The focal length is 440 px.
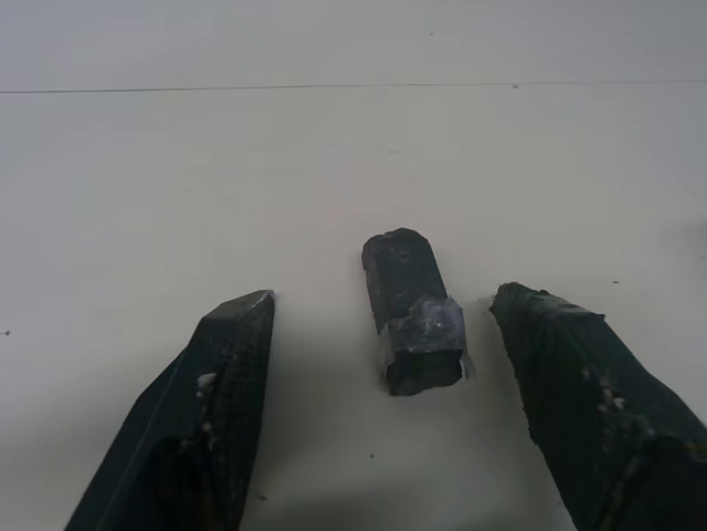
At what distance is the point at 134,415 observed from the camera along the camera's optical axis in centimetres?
6.3

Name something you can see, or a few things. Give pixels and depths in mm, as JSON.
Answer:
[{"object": "small dark cylinder", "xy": [410, 310], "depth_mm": 91}]

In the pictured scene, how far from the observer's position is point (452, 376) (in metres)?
0.09

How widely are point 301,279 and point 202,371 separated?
48 mm

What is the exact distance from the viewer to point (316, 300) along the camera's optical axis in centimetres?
10.9

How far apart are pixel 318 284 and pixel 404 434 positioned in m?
0.04

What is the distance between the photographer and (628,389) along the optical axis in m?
0.06

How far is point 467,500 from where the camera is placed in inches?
3.31

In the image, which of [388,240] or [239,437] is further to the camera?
[388,240]

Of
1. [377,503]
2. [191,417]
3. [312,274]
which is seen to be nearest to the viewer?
[191,417]

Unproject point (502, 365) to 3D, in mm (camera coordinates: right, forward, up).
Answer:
(35, 102, -23)

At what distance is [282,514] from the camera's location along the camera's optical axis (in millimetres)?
80

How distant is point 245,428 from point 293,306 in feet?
0.12

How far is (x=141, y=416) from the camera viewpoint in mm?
63

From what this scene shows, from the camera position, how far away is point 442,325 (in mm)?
89

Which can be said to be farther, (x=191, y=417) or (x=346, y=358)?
(x=346, y=358)

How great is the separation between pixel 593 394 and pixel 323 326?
6.0 cm

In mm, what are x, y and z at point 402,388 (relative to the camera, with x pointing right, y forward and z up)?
(10, 91, -25)
